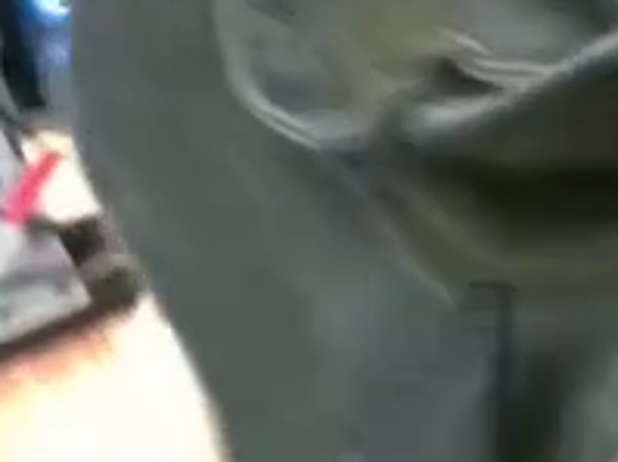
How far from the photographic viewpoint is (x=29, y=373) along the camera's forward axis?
0.57 meters

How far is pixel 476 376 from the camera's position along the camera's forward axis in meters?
0.08

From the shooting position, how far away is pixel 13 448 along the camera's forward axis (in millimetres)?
536

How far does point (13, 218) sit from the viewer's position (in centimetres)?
60.7
